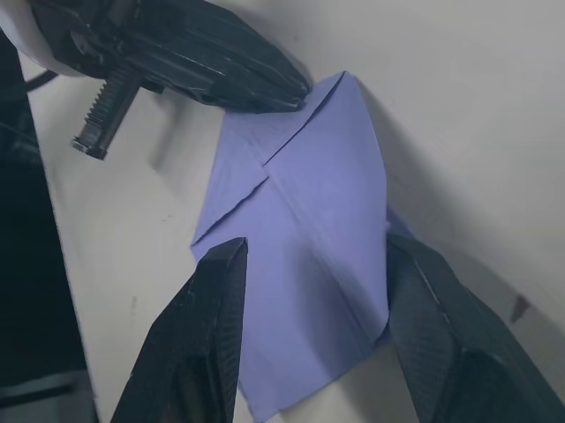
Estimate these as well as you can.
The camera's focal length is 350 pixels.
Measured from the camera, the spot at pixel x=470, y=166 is 3.9 inches away.
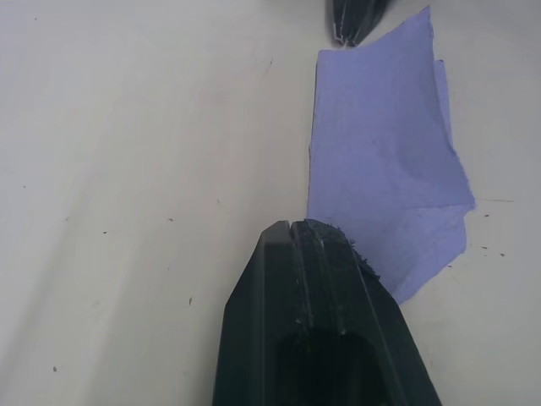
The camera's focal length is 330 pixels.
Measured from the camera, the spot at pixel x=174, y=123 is 5.0 inches away.
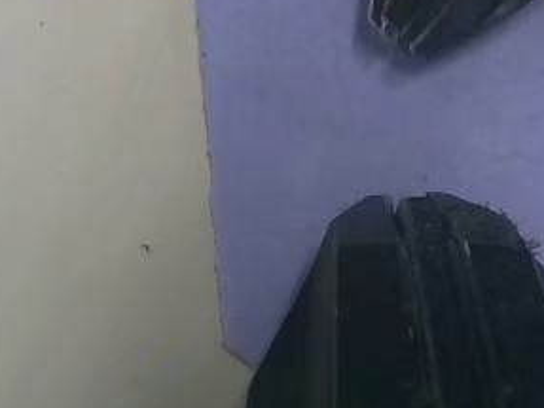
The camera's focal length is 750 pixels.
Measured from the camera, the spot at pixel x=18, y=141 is 3.9 inches away.
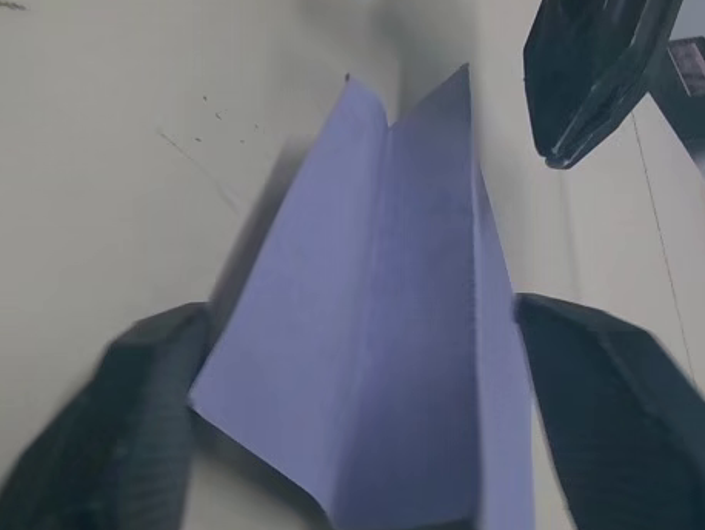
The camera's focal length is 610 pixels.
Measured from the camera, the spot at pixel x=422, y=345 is 5.2 inches away.
